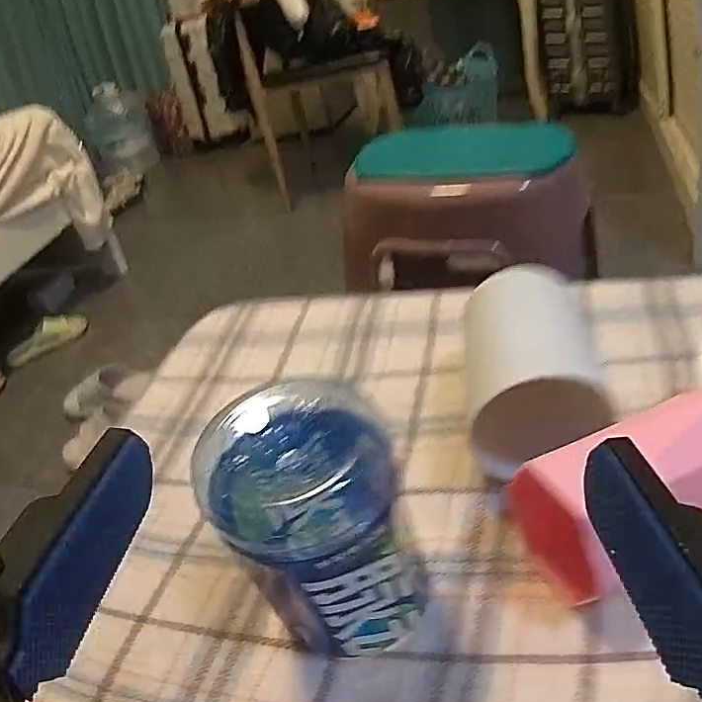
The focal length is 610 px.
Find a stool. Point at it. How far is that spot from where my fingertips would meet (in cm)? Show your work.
Where the fingertips would meet: at (375, 439), depth ≈ 12.9 cm
Stool: at (456, 203), depth ≈ 73.4 cm
Ahead = object depth - fingertip depth = 73.4 - 12.9 = 60.5 cm
Right of the fingertips ≈ 10.3 cm
Down from the fingertips ≈ -11.9 cm
Total distance = sqrt(ahead^2 + right^2 + down^2) = sqrt(60.5^2 + 10.3^2 + (-11.9)^2) = 62.5 cm
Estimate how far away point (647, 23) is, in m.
1.83
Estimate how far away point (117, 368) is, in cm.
126.7
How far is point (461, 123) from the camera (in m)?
1.88
